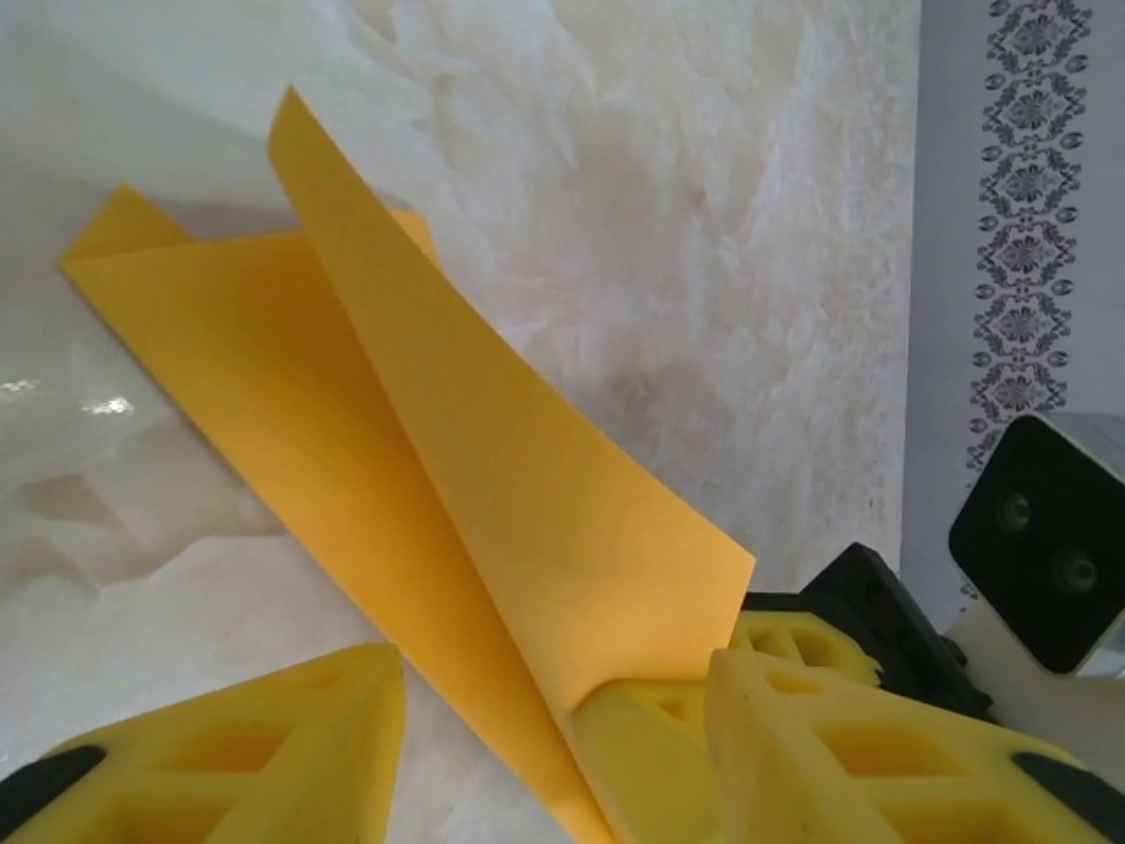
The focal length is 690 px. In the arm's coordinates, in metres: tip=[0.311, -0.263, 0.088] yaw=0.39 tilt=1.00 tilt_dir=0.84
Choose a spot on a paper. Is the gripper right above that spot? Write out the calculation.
Paper: pixel (533, 570)
Spot straight below the gripper: (259, 582)
Gap right in the image ≈ 0.019 m
Gap up in the image ≈ 0.009 m
Image right, in the arm's axes = (cos(yaw), sin(yaw)) = (cos(0.39), sin(0.39)) = (0.925, 0.380)
Image up, in the arm's axes = (-sin(yaw), cos(yaw)) = (-0.380, 0.925)
Move = gap right × image right + gap up × image up = 0.019 × (0.925, 0.380) + 0.009 × (-0.380, 0.925) = (0.014, 0.016) m
Goal = tip + move = (0.311, -0.263) + (0.014, 0.016) = (0.325, -0.247) m
Distance to move = √(0.014² + 0.016²) = 0.021 m
Lined up (within 0.02 m)? 0.021 ≥ 0.02, so no
